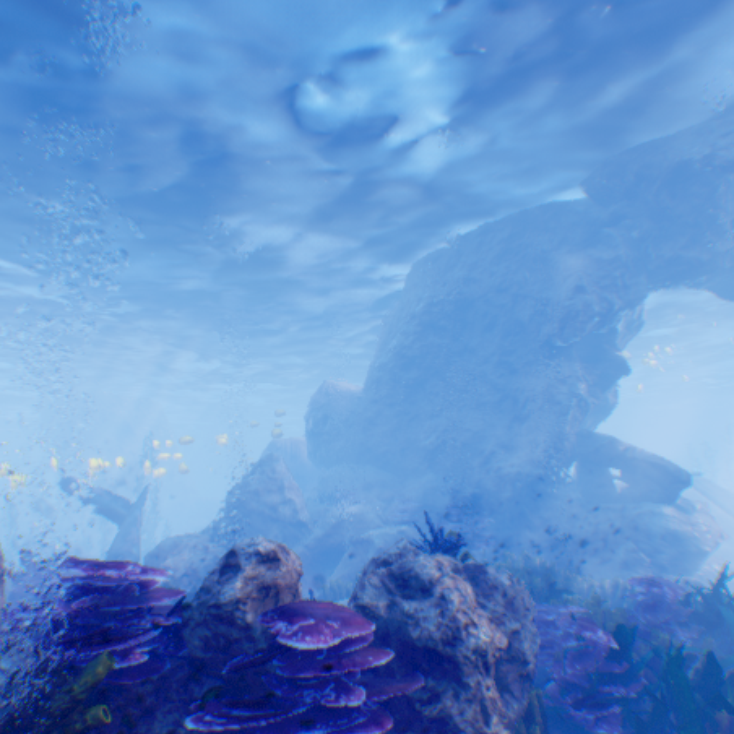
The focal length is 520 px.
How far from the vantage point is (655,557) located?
15.0m

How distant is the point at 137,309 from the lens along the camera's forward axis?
25.1m

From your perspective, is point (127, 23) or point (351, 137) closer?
point (127, 23)

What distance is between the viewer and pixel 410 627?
456 cm

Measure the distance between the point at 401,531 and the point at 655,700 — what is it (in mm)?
9646

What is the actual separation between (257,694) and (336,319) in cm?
2474

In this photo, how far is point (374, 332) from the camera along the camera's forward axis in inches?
1219

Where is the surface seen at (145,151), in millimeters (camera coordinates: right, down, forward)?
(-5891, -5649, 13472)

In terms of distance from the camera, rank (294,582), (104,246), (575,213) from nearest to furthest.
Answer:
1. (294,582)
2. (575,213)
3. (104,246)

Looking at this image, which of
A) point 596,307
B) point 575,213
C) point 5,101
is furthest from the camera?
point 575,213

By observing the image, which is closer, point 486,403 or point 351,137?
point 351,137

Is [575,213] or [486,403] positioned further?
[486,403]

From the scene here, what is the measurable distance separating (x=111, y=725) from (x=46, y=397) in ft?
167

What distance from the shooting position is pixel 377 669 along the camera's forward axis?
4607mm

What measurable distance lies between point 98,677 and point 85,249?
18.6 meters

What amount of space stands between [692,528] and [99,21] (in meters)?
19.3

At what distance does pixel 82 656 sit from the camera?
12.0ft

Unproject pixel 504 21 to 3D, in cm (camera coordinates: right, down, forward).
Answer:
(260, -667, 1051)

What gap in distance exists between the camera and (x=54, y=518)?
1565 inches

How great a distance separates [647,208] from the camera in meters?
15.7

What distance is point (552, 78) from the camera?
1210cm

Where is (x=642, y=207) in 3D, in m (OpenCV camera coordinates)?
(7.87, -4.58, 15.82)

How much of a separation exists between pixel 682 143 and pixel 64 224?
18389 mm
